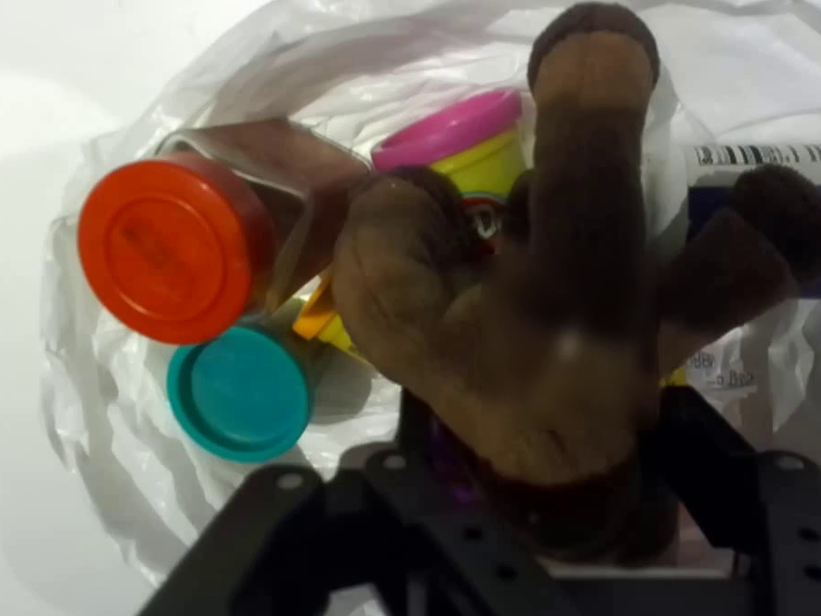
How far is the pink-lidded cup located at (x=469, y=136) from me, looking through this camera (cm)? About 19.4 centimetres from the camera.
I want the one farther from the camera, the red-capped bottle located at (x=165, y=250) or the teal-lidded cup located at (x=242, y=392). That would be the teal-lidded cup.
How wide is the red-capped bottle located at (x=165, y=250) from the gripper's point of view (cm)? Best guess: 5.3 centimetres.
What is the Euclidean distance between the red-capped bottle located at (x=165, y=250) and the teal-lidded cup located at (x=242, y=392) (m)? Just about 0.079 metres.
